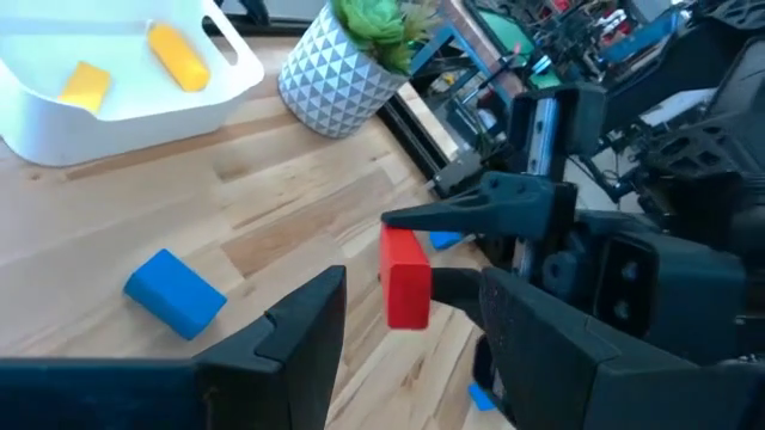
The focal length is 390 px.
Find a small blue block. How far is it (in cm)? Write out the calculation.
Location: (165, 287)
Opposite edges: (140, 266), (209, 321)
Size in pixels = √((209 − 140)² + (321 − 266)²) = 88 px
Actual size ≈ 6.1 cm
Depth = focal length × actual size ÷ size in pixels = 390 × 6.1 ÷ 88 = 27.0 cm
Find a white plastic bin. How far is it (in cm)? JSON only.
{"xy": [60, 34], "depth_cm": 34.2}
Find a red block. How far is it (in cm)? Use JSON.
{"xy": [404, 266], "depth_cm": 16.6}
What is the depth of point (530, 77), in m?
1.59
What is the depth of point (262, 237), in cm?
38.0
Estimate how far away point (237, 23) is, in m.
0.50
